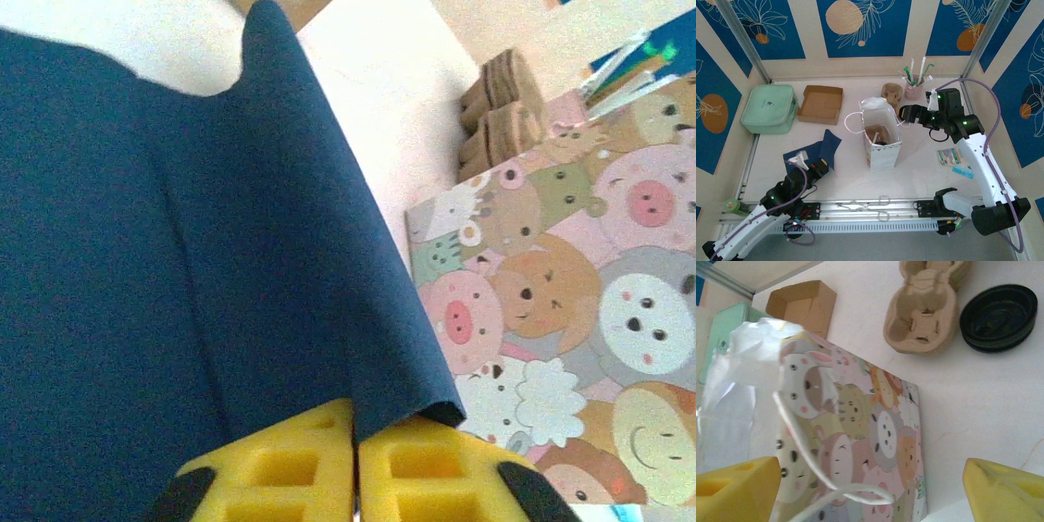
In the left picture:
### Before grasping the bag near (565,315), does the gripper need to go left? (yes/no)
no

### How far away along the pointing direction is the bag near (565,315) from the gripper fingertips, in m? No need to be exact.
Looks like 0.13 meters.

